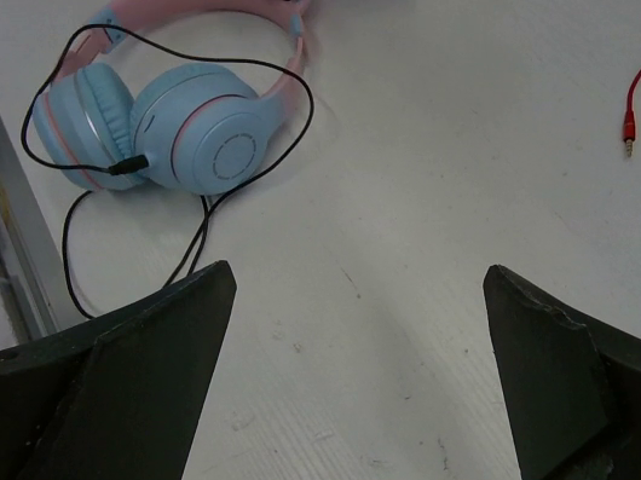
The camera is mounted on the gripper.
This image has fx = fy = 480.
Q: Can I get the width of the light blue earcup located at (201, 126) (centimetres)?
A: For the light blue earcup located at (201, 126), the width is 8.1 cm.
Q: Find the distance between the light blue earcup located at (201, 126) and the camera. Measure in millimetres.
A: From the lens, the light blue earcup located at (201, 126) is about 276 mm away.
